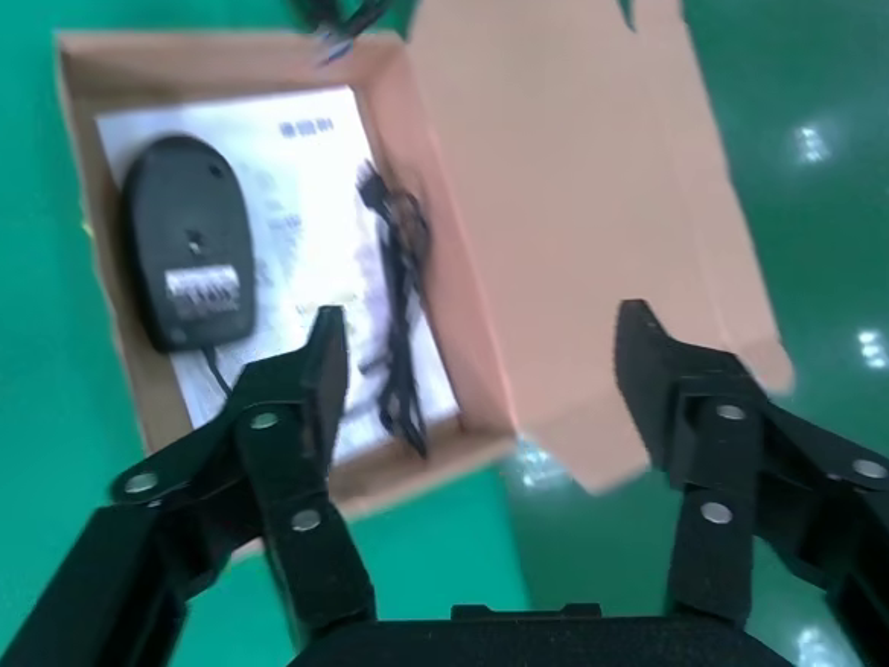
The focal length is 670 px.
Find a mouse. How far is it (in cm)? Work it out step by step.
Position in the image: (189, 244)
Endpoints: (171, 135), (206, 347)
Size in pixels = sqrt((206 - 171)**2 + (347 - 135)**2) = 215 px
Real size ~ 10.7 cm
Depth = focal length * real size / size in pixels = 670 * 10.7 / 215 = 33.3 cm
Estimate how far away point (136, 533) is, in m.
0.09
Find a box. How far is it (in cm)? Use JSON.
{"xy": [535, 104], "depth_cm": 42.7}
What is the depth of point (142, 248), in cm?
31.4
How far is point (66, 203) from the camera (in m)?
0.33
